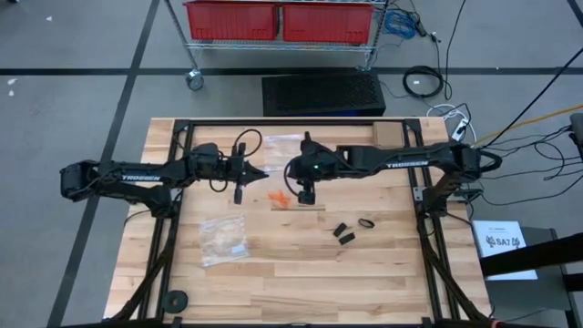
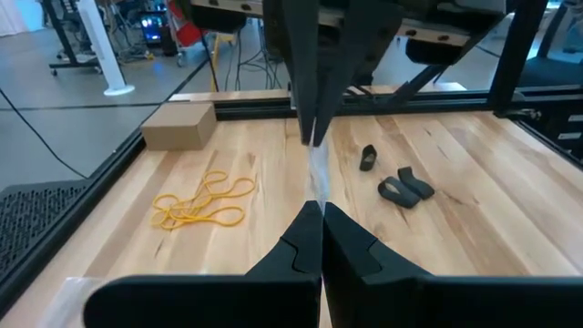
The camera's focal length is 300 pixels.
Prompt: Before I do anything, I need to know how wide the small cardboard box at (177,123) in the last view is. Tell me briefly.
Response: Something like 13.6 cm.

